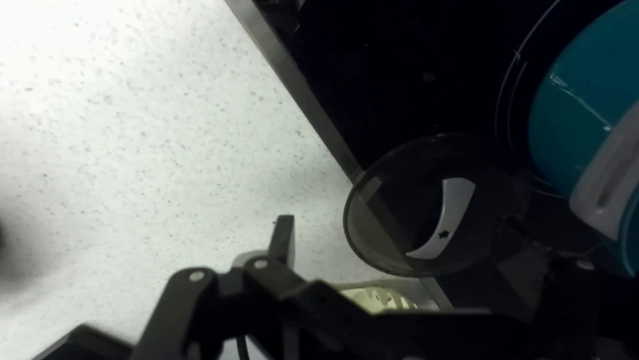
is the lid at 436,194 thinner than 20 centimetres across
Yes.

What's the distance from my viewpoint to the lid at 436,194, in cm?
Around 21.0 centimetres.

